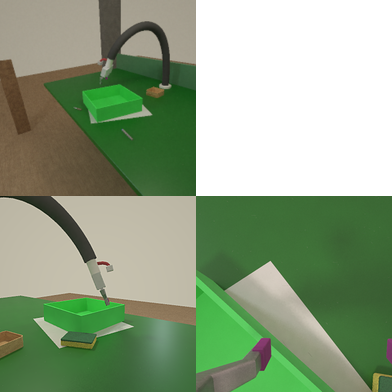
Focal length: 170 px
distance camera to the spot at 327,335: 24 cm
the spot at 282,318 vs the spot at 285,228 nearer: the spot at 282,318
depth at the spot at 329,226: 29 cm
